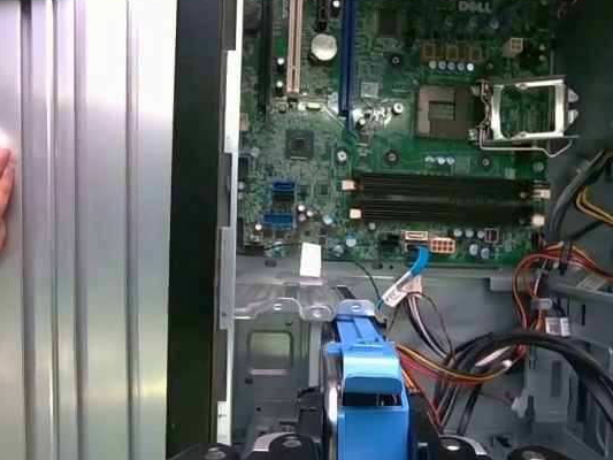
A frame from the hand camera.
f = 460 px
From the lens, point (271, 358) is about 36.2 cm away.
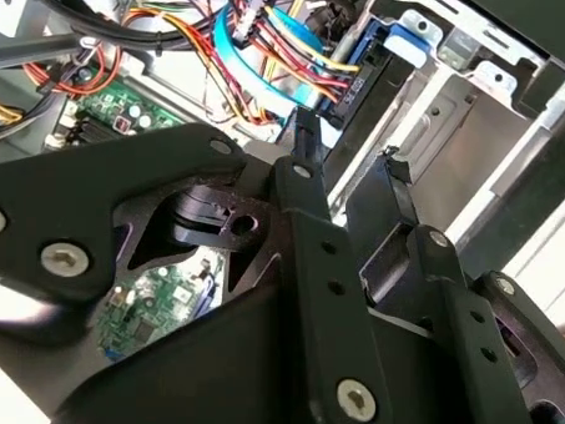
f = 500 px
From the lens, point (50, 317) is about 6.6 cm away.
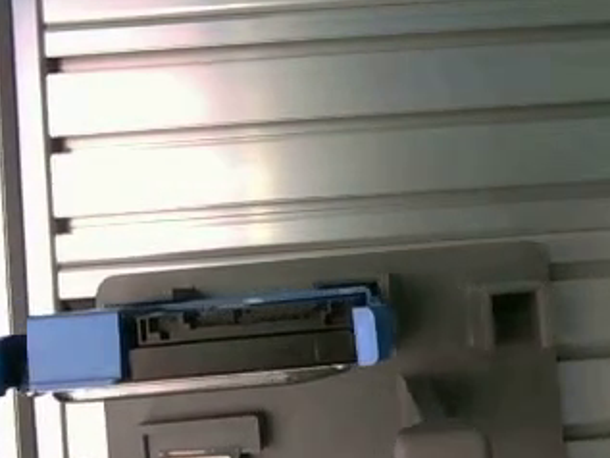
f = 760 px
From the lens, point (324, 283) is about 35.9 cm away.
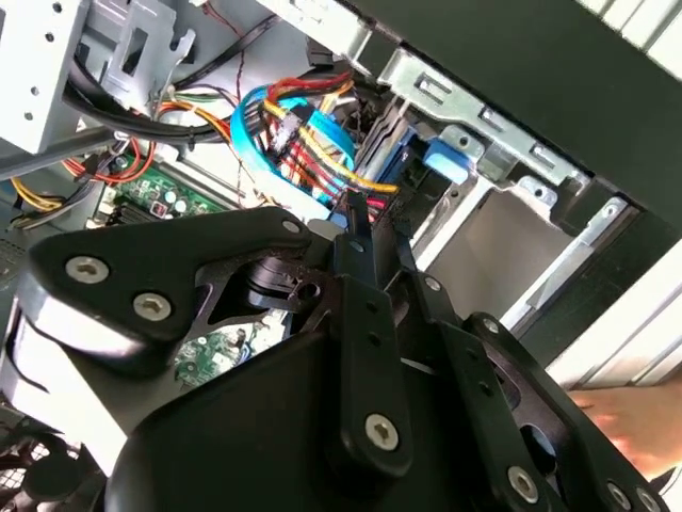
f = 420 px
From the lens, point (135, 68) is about 24.7 cm away.
